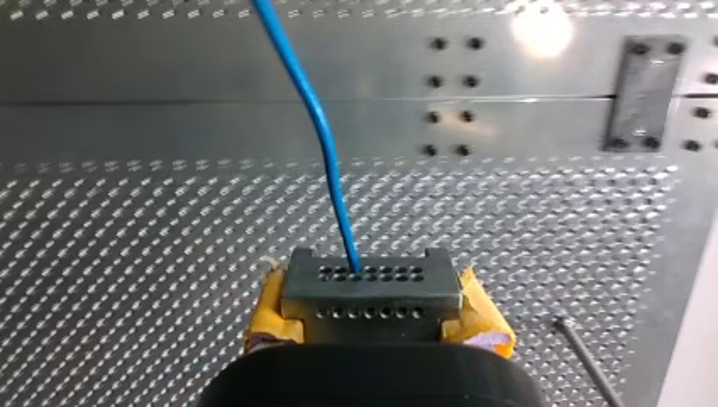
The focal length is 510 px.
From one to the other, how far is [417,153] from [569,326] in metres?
0.249

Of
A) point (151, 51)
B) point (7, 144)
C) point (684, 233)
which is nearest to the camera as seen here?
point (151, 51)

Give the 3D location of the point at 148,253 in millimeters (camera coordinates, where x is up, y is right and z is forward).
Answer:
(-34, -206, 495)

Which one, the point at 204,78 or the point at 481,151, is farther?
the point at 481,151

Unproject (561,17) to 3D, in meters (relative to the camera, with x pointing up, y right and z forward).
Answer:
(0.164, 0.164, 0.420)

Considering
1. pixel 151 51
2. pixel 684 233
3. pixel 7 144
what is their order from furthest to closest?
1. pixel 684 233
2. pixel 7 144
3. pixel 151 51

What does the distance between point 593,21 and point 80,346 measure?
579mm

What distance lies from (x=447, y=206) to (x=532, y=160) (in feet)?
0.286

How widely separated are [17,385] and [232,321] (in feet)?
0.823

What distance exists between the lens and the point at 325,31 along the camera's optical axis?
41.8 cm

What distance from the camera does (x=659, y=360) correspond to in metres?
0.572

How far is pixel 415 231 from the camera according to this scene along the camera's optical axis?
495 millimetres

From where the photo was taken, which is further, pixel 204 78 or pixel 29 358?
pixel 29 358

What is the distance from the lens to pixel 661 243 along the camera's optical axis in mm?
510

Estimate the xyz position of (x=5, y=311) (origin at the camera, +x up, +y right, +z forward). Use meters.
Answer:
(-0.094, -0.357, 0.513)

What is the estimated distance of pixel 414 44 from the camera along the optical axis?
424mm

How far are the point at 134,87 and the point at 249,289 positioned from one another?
215 millimetres

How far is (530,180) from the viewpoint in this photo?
478 millimetres

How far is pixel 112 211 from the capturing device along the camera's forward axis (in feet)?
1.558

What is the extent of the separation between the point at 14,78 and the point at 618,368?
661 millimetres

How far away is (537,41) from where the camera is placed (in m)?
0.426

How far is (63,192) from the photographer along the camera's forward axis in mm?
466

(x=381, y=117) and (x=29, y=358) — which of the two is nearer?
(x=381, y=117)
